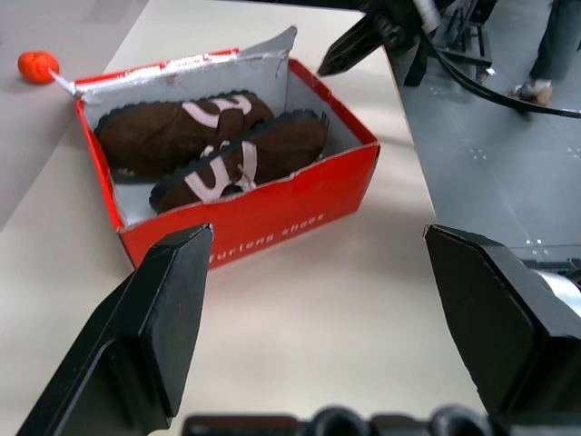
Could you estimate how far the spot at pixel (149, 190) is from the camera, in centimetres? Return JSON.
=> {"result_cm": 31.9}
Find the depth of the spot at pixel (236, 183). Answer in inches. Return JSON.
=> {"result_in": 11.2}
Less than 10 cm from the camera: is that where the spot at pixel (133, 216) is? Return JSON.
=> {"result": false}
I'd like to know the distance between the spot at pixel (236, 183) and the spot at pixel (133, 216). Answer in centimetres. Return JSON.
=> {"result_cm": 9.5}
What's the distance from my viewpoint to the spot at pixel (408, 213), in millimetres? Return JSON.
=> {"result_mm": 339}
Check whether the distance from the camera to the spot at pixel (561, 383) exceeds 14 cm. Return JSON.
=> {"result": false}
